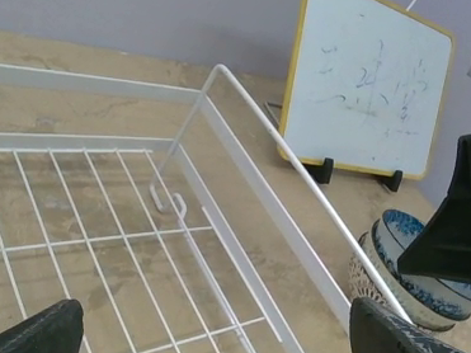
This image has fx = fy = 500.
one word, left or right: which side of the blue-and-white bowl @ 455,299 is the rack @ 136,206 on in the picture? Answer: left
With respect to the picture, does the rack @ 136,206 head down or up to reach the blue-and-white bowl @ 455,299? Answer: down
